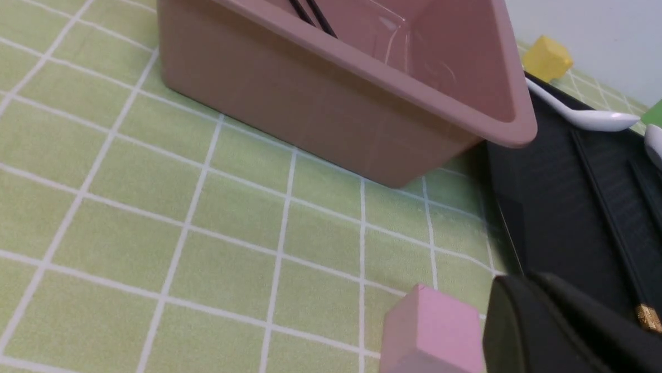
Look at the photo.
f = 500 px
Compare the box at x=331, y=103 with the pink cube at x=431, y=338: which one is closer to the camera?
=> pink cube
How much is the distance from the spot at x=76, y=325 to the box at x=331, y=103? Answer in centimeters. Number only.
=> 15.5
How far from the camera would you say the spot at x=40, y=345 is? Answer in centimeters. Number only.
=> 17.9
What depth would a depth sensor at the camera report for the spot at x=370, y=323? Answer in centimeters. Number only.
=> 24.9
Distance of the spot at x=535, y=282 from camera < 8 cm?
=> no
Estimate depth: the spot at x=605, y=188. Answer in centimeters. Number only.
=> 44.8
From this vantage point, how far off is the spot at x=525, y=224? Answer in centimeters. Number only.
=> 36.0
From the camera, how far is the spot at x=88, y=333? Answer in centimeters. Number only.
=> 18.9
